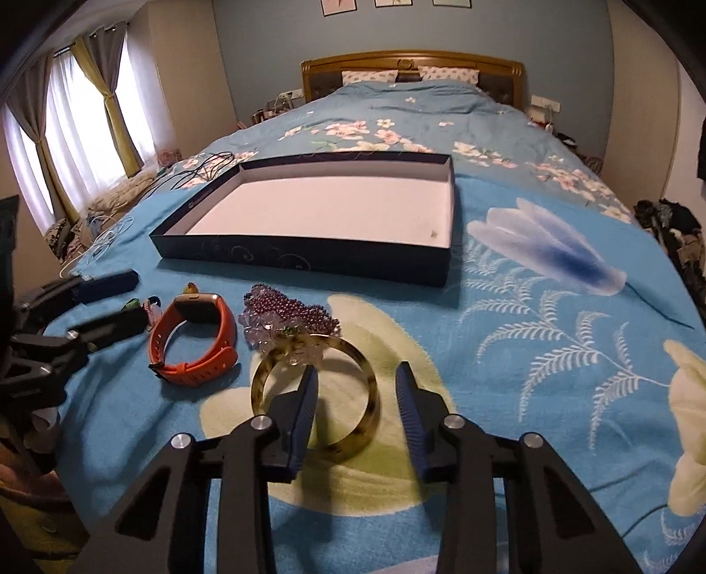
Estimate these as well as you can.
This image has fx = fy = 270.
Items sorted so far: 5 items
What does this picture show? It shows black grippers over a blue floral bed with an open shallow box, a wristband, a mottled ring and some beads on it.
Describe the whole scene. A bed with a blue floral cover fills a bedroom, with a wooden headboard at the far end and a curtained window on the left. On the bed are an open shallow box with a pale inside, an orange-red wristband, a mottled brown and yellow ring, and a bunch of dark red and clear beads. Black gripper fingers reach in from the bottom and left edges.
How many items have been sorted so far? So far, 5 items have been sorted.
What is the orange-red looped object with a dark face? It is a wristband that looks like a fitness tracker.
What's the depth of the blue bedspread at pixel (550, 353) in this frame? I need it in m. 0.126 m
